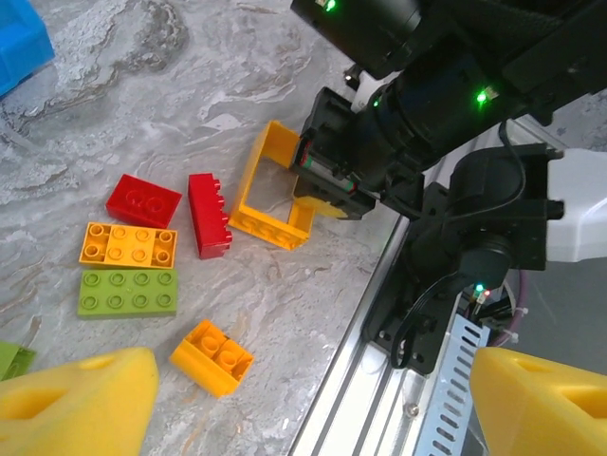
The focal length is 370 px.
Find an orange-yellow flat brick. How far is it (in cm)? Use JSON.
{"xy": [128, 244], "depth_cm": 27.5}
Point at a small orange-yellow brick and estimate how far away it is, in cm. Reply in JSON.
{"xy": [211, 356], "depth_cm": 26.0}
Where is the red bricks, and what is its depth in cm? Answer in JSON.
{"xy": [208, 217], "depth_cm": 29.1}
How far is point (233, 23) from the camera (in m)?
0.433
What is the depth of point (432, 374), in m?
0.327
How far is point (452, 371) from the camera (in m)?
0.335
